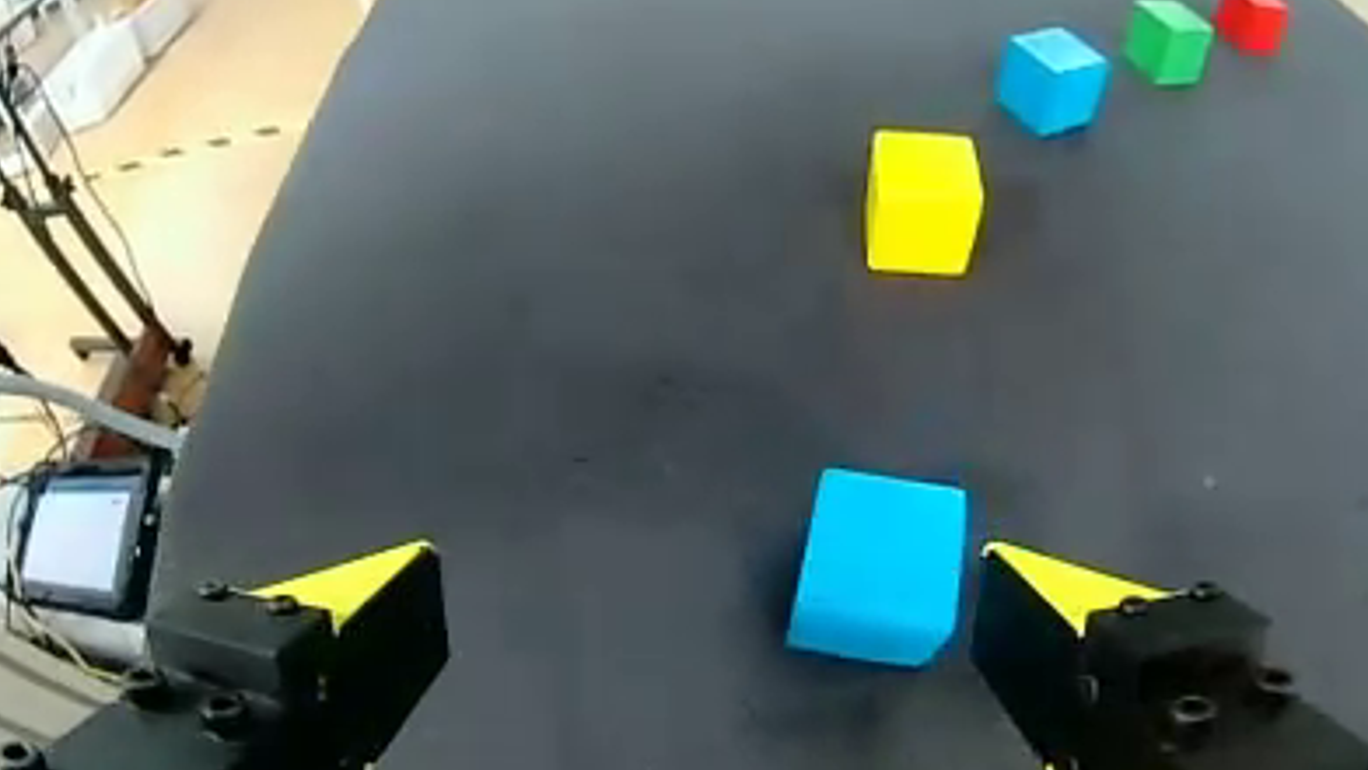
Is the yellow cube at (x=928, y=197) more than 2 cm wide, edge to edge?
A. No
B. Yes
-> B. Yes
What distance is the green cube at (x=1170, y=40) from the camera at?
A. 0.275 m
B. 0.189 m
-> A. 0.275 m
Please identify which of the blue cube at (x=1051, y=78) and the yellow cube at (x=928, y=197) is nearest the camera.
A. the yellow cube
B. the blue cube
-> A. the yellow cube
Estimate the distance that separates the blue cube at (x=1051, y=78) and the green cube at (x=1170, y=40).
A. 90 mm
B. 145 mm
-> A. 90 mm
